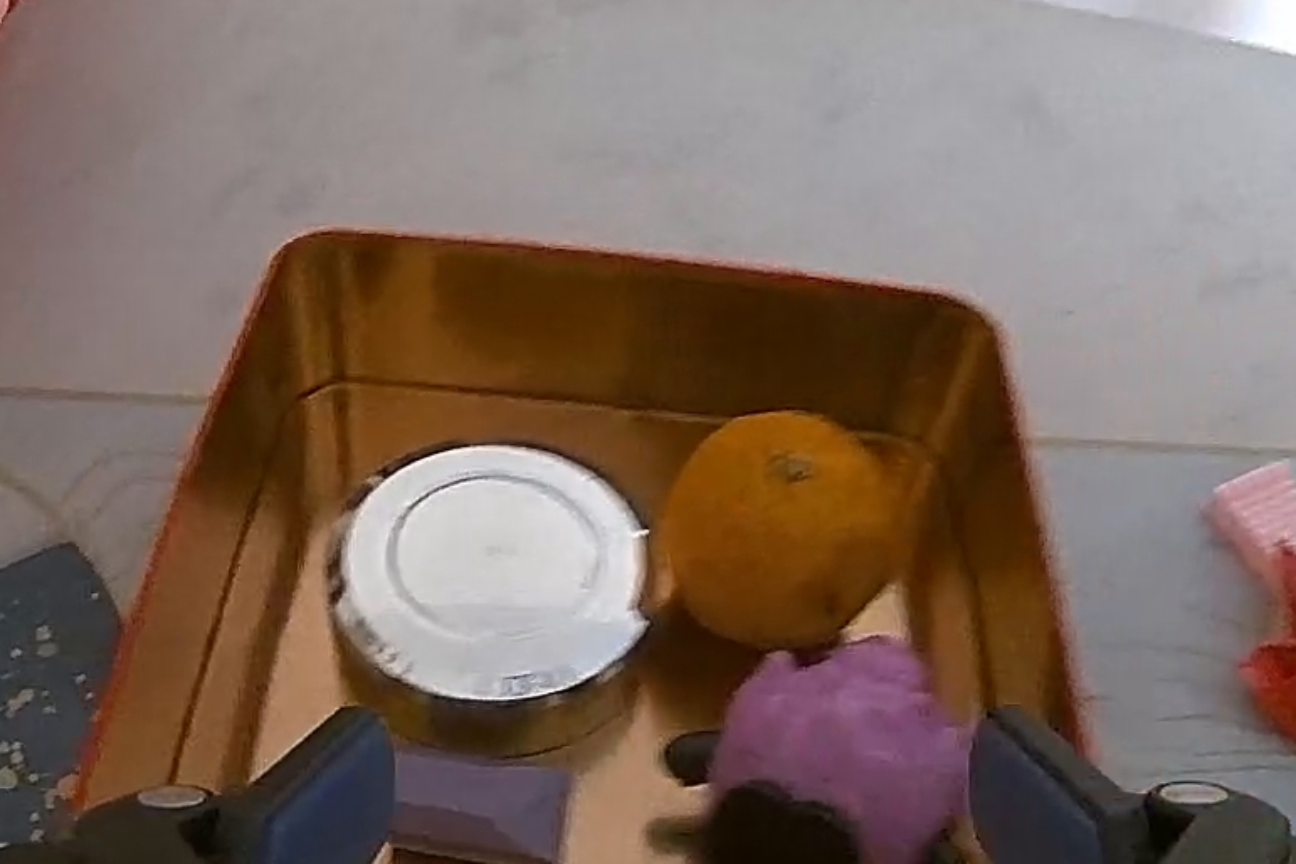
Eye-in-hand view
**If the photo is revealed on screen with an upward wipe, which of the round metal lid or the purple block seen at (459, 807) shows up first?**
the purple block

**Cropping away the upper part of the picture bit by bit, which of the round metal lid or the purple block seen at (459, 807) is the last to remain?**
the purple block

